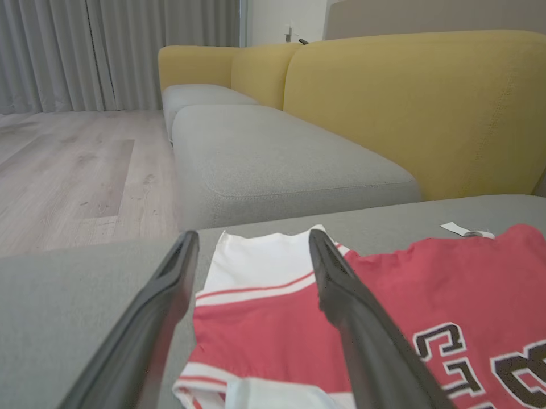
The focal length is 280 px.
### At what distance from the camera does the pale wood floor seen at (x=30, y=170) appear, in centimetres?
About 139.2 cm

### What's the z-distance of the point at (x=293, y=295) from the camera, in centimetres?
About 24.6 cm

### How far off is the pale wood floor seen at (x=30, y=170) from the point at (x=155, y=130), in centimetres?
About 103.6 cm

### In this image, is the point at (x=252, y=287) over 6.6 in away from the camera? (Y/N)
Y

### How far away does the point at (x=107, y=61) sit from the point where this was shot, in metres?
About 2.806 m

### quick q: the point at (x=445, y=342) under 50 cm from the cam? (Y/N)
Y

